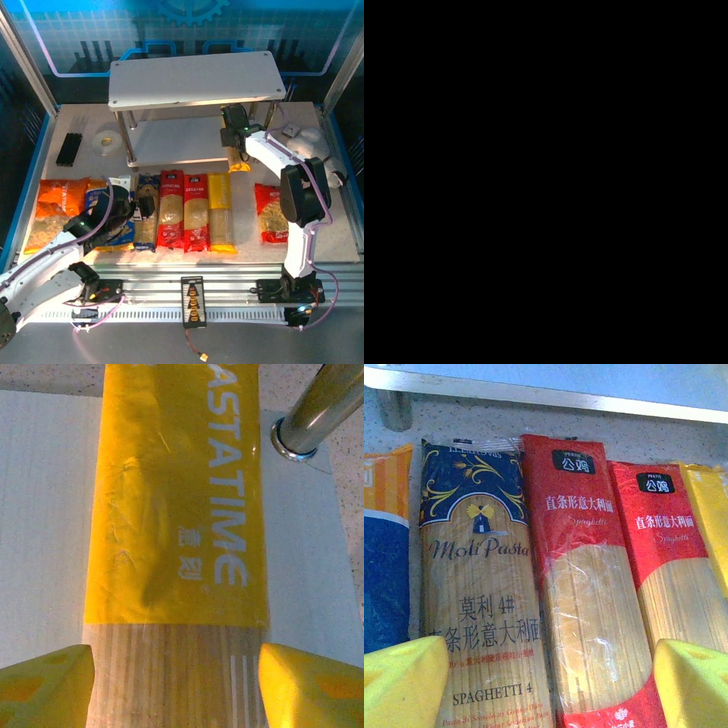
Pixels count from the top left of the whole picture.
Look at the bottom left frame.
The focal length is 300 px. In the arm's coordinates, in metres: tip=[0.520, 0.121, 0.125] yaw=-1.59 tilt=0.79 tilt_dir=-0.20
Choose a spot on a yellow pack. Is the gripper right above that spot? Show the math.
Yellow pack: pixel (178, 516)
Where the gripper would land: (169, 657)
Offset right in the image ≈ 0.004 m
Offset up in the image ≈ 0.055 m
Image right, in the arm's axes = (cos(yaw), sin(yaw)) = (cos(-1.59), sin(-1.59)) = (-0.019, -1.000)
Image up, in the arm's axes = (-sin(yaw), cos(yaw)) = (1.000, -0.019)
Move = offset right × image right + offset up × image up = 0.004 × (-0.019, -1.000) + 0.055 × (1.000, -0.019) = (0.055, -0.005) m
Target = tip + move = (0.520, 0.121) + (0.055, -0.005) = (0.575, 0.116) m
Length of the move = √(0.055² + (-0.005)²) = 0.055 m
Lined up (within 0.02 m)? 0.055 ≥ 0.02, so no
